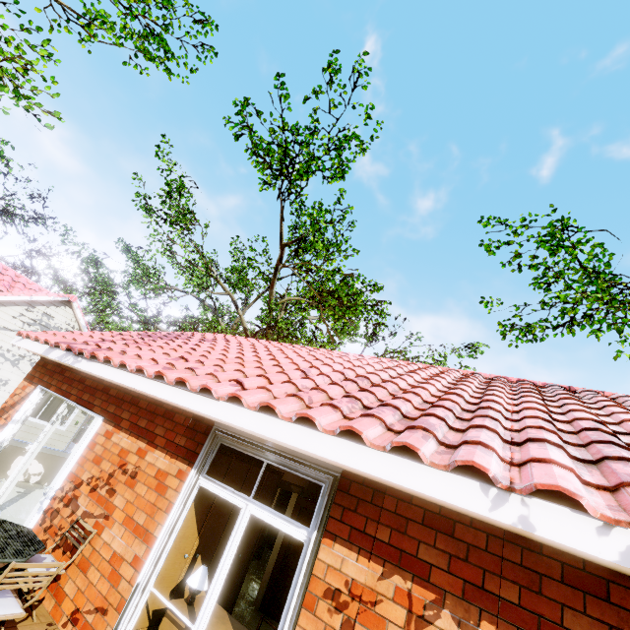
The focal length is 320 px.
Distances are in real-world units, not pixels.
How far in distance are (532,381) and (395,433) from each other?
6057mm

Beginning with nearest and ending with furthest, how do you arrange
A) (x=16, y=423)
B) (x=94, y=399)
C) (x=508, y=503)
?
(x=508, y=503) < (x=94, y=399) < (x=16, y=423)

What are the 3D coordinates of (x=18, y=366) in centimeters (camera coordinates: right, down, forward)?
(-1289, 224, 1368)

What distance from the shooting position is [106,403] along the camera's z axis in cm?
575

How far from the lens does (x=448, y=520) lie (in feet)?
9.11

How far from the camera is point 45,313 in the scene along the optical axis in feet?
47.1

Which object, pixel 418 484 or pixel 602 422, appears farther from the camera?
pixel 602 422

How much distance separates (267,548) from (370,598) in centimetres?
1003

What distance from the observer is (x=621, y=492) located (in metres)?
2.21

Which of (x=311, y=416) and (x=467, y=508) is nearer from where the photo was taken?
(x=467, y=508)

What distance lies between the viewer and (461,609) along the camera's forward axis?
2441mm

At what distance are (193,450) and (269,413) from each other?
5.43 ft

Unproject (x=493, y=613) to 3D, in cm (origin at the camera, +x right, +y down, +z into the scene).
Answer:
(134, 224, 236)

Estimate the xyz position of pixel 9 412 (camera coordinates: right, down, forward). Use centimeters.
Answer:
(-681, 218, 702)

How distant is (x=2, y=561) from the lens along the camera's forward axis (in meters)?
3.14

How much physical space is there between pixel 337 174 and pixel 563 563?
11.5 metres

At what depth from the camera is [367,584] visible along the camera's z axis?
276 cm

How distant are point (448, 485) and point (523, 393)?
392cm

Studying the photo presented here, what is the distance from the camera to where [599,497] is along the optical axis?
2.20 meters

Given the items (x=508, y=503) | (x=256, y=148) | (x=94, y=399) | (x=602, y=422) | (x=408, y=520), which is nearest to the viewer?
(x=508, y=503)

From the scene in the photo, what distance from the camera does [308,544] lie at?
3156 millimetres

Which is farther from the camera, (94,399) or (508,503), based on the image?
(94,399)

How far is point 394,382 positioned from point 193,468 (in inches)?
128
